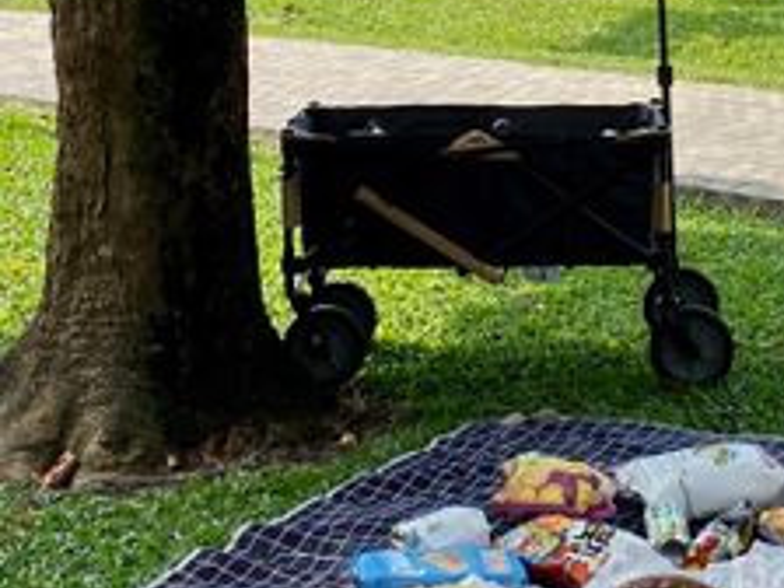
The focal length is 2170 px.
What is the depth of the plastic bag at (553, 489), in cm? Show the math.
Edges: (494, 487), (616, 489)
Real size: about 25.6 cm
Size in the image = sqrt((616 - 494)^2 + (489 - 487)^2) = 122 px
Distance from the camera = focal length * real size / size in the image = 2170 * 25.6 / 122 = 455.3 cm
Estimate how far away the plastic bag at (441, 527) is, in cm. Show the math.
Edges: (392, 531), (491, 526)
Real size: about 19.8 cm
Size in the image = sqrt((491 - 392)^2 + (531 - 526)^2) = 99 px
Distance from the camera = focal length * real size / size in the image = 2170 * 19.8 / 99 = 434.0 cm
